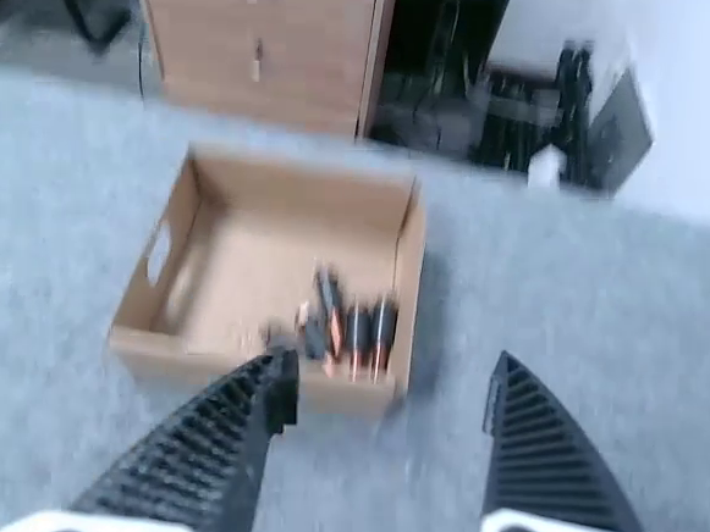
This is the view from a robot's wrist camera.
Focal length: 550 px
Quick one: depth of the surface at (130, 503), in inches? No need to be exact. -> 3 in
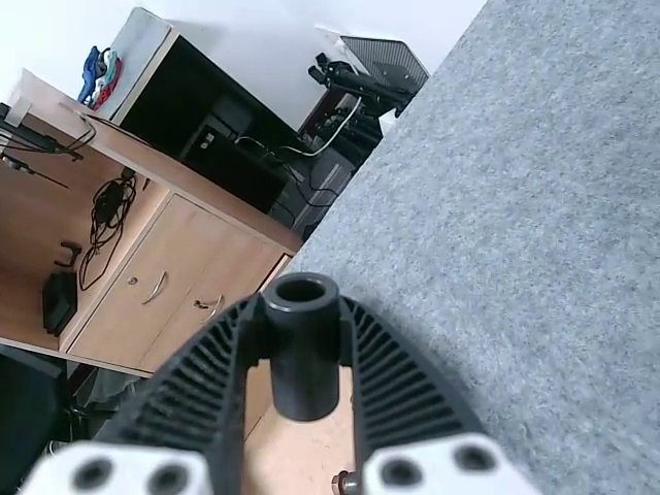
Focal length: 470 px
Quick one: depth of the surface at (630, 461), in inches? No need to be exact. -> 10 in
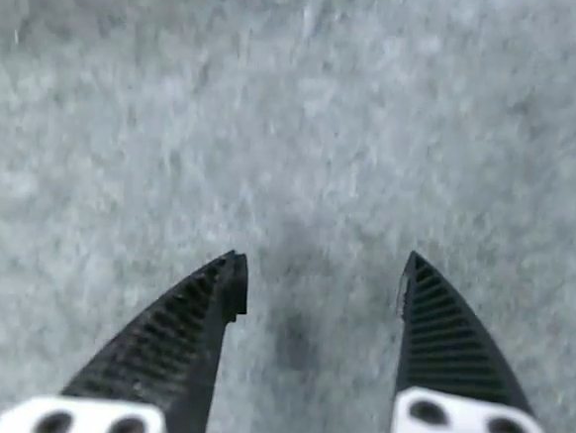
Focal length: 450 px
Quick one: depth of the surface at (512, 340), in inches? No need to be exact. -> 6 in
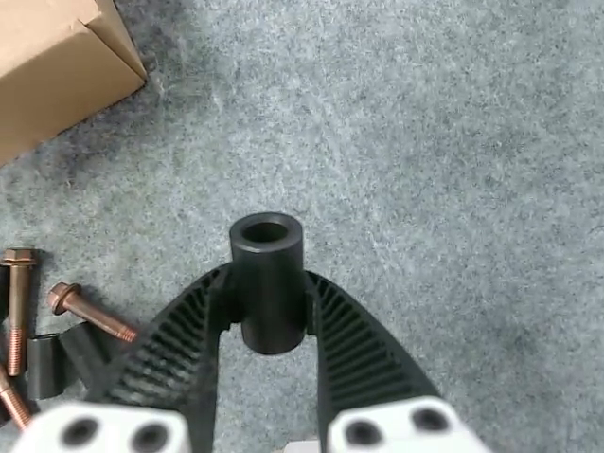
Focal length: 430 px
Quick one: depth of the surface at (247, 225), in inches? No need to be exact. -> 5 in
